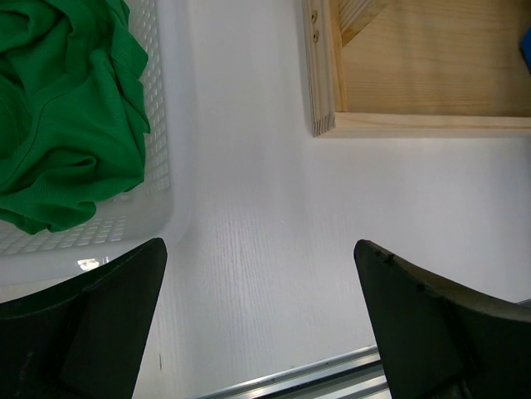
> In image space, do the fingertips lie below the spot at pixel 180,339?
No
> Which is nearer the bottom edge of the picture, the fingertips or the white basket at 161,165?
The fingertips
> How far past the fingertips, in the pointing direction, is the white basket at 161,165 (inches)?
4.0 in
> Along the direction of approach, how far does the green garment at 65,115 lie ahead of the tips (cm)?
11.4 cm
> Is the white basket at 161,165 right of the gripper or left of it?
Left
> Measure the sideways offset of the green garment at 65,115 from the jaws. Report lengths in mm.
Left: 143 mm
